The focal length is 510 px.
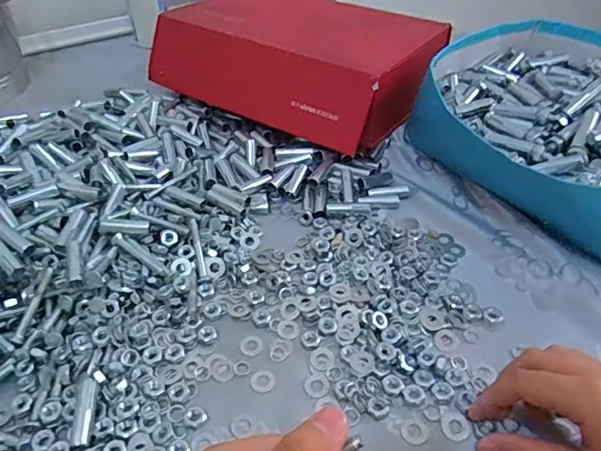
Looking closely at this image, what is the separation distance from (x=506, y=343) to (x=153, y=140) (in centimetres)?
37.7

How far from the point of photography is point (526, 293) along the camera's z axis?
0.388 m

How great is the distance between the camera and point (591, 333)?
357 mm

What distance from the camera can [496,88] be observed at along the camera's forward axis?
498mm

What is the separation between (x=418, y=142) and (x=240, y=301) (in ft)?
0.866

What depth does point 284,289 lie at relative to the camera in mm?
393

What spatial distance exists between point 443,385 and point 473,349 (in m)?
0.041

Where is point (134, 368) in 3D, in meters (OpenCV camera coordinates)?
(-0.112, 0.096, 0.342)

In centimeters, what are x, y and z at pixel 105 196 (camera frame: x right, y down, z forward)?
(-16.9, -2.5, 43.4)

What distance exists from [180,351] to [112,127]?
11.77 inches

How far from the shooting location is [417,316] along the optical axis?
0.368 metres

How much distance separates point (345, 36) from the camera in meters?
0.548

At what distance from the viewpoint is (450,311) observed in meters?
0.376

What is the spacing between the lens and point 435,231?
44.4cm

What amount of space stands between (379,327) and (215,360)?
0.117 meters

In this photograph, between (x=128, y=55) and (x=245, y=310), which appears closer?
(x=245, y=310)

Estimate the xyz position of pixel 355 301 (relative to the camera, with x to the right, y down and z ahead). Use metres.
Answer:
(0.041, 0.056, 0.378)

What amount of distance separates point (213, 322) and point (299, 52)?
0.969 feet

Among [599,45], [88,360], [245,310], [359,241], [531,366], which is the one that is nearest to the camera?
[531,366]

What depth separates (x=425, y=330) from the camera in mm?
361

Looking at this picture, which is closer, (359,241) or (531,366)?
(531,366)

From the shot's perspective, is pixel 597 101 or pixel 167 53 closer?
pixel 597 101

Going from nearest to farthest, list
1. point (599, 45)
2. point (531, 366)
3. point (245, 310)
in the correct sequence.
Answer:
point (531, 366) < point (245, 310) < point (599, 45)
